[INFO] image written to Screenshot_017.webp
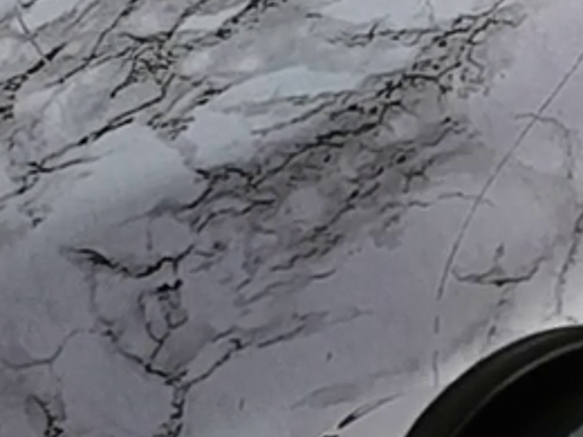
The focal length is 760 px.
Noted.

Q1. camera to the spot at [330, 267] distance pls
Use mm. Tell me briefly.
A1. Approximately 218mm.

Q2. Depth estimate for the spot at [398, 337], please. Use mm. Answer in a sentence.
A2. That's 218mm.

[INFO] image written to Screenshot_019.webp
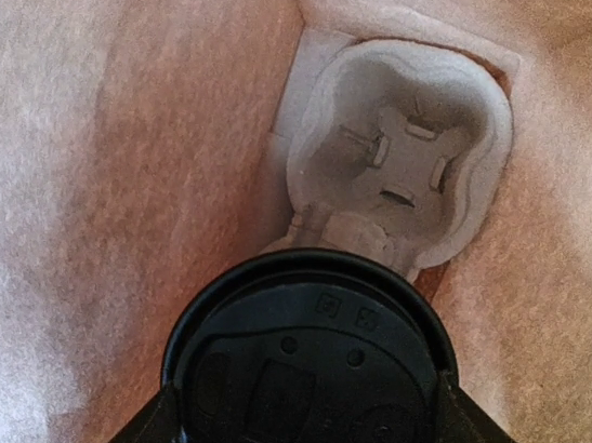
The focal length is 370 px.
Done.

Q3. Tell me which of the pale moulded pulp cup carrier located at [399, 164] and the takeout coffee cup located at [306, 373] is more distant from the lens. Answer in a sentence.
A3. The pale moulded pulp cup carrier is more distant.

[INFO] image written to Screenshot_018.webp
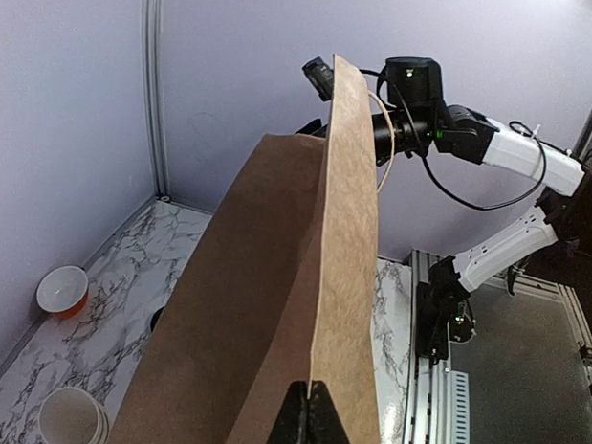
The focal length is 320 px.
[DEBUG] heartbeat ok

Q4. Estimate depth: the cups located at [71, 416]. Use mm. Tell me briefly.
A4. 292mm or so.

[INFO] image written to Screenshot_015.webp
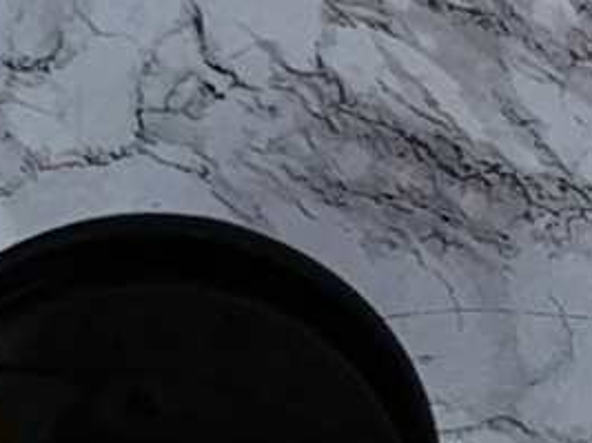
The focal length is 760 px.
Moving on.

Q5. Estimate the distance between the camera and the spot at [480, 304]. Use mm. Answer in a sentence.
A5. It's 236mm away.

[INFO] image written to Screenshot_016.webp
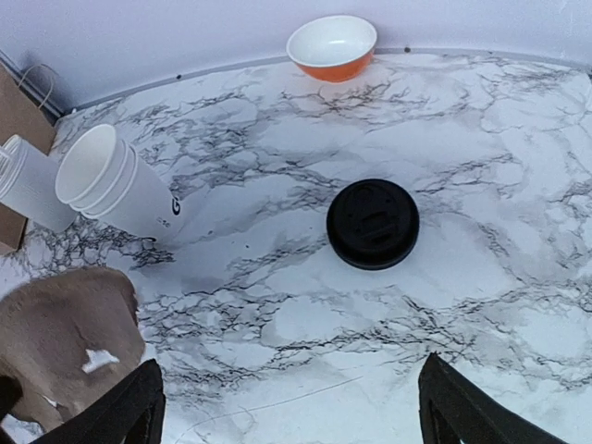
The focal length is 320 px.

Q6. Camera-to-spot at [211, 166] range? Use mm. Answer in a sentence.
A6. That's 401mm.

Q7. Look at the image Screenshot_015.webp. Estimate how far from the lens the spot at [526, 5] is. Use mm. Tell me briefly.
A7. 245mm from the camera.

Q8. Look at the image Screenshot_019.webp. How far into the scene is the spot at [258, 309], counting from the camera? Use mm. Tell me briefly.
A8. About 89mm.

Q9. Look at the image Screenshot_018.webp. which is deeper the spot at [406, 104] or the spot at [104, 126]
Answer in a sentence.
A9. The spot at [104, 126] is further away.

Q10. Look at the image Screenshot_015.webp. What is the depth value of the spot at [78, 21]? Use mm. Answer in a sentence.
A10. Its depth is about 211mm.

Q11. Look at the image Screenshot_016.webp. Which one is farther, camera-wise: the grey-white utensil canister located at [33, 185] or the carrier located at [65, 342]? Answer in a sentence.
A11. The grey-white utensil canister, it's more distant.

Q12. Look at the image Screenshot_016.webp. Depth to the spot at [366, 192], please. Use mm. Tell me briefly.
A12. About 297mm from the camera.

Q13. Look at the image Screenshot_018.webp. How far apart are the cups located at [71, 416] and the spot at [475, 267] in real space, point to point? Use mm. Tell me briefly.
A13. About 664mm.

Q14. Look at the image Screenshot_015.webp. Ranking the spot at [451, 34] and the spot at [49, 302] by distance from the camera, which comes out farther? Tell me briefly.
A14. Probably the spot at [451, 34].

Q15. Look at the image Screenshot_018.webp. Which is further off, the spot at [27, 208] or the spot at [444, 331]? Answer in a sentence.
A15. That would be the spot at [444, 331].

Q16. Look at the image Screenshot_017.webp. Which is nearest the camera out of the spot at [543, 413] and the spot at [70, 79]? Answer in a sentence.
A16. The spot at [543, 413] is nearer.

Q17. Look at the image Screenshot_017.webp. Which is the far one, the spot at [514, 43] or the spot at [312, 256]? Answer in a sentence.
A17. The spot at [514, 43] is deeper.

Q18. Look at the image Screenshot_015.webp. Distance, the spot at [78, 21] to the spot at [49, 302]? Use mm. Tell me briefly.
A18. Looks like 141mm.

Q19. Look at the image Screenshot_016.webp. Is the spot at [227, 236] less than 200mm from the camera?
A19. no

